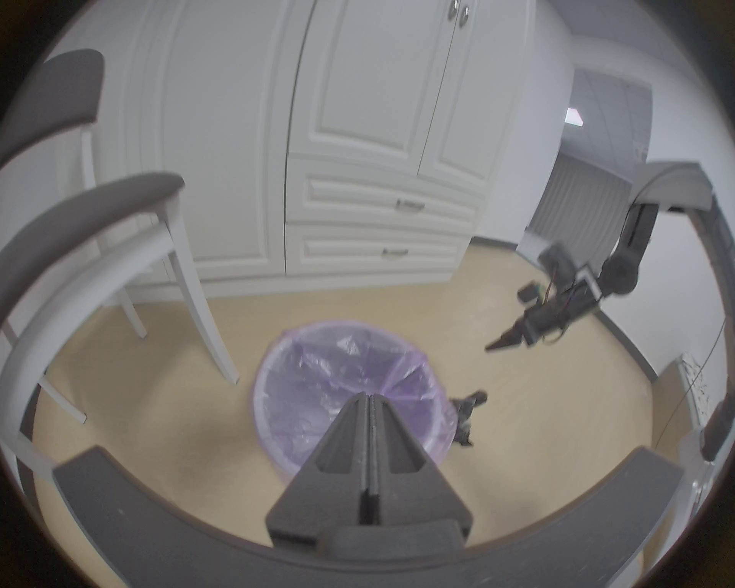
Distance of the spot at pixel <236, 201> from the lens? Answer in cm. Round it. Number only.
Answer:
44
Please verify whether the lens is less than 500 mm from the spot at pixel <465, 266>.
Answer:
nope
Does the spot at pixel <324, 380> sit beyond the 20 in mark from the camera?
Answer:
nope
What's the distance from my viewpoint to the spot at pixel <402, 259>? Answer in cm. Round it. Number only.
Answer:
78
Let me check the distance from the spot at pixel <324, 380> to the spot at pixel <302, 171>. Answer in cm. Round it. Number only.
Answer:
50
